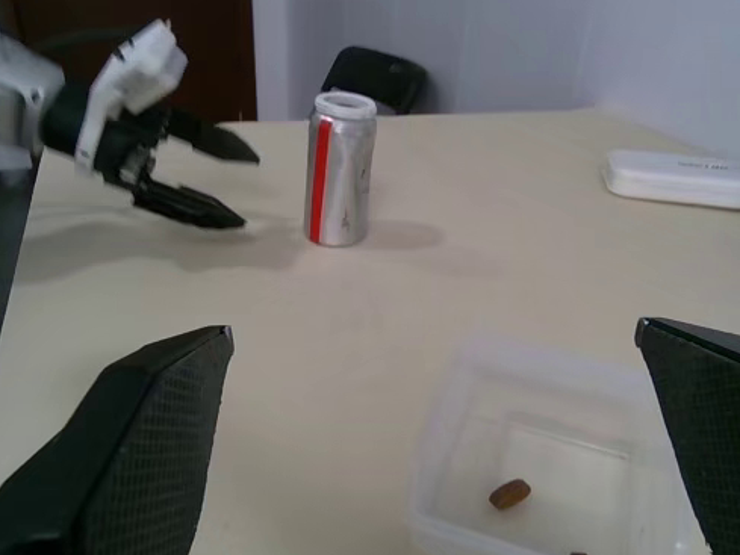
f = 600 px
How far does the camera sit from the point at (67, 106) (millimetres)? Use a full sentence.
The z-distance from the camera to the point at (67, 106) is 382 millimetres.

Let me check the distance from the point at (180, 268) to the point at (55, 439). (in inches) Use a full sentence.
The point at (180, 268) and the point at (55, 439) sit about 15 inches from each other.

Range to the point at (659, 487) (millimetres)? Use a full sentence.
Looking through the camera, the point at (659, 487) is about 274 millimetres away.

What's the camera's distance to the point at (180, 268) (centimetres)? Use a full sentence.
From where the picture was taken, the point at (180, 268) is about 42 centimetres away.

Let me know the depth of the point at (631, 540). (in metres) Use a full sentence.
From the lens, the point at (631, 540) is about 0.25 metres away.

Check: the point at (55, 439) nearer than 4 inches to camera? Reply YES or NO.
YES

